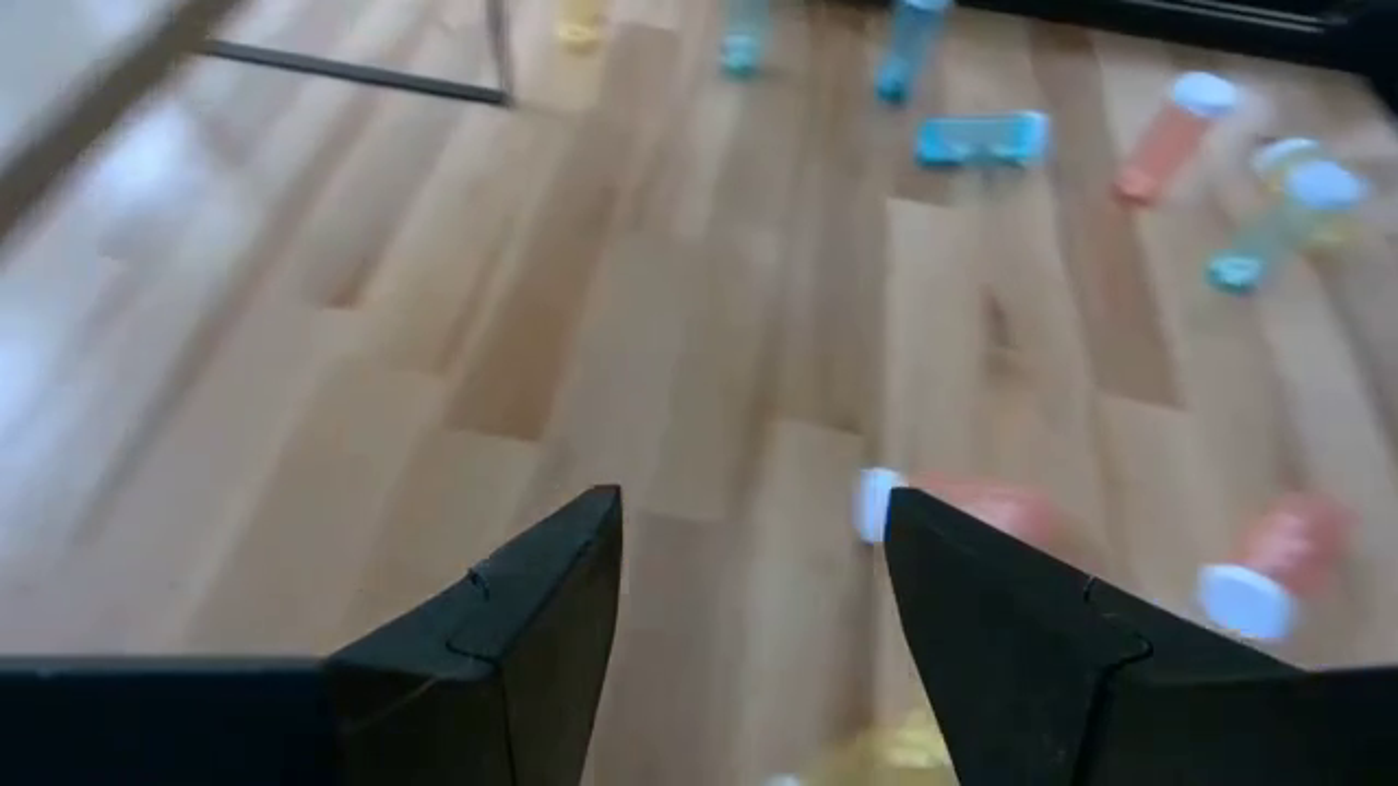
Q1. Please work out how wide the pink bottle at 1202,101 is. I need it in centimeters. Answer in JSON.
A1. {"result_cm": 2.7}

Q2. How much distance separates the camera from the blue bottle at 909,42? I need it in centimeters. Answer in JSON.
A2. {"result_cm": 37.9}

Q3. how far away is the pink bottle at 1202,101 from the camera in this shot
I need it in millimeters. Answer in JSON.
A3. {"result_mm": 326}

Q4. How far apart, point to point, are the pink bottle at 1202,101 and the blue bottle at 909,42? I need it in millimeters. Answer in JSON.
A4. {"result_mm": 143}

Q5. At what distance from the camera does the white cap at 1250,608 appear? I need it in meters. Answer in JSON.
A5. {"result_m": 0.241}

